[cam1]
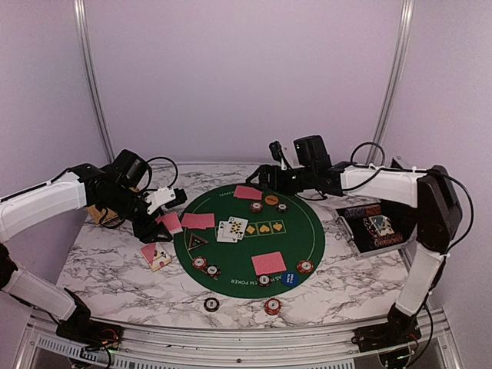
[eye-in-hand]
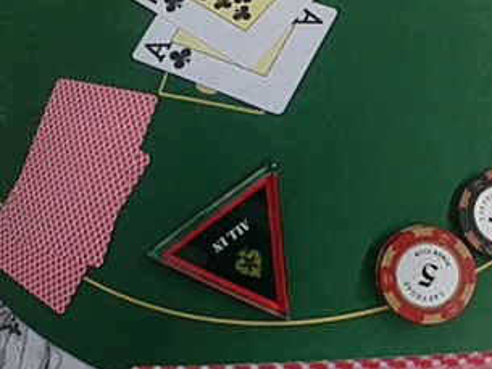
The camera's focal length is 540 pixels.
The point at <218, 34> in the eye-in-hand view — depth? 270 millimetres.
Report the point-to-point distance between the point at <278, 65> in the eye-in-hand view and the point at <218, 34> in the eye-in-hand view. 36 millimetres.
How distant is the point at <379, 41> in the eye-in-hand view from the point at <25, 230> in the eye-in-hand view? 200 millimetres.
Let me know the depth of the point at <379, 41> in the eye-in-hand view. 253 millimetres.
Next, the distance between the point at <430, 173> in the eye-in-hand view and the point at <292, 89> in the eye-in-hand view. 75 millimetres.
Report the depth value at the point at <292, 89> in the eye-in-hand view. 254 millimetres.
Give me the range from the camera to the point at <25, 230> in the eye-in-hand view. 265 millimetres.
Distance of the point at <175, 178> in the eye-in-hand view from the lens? 255 millimetres.
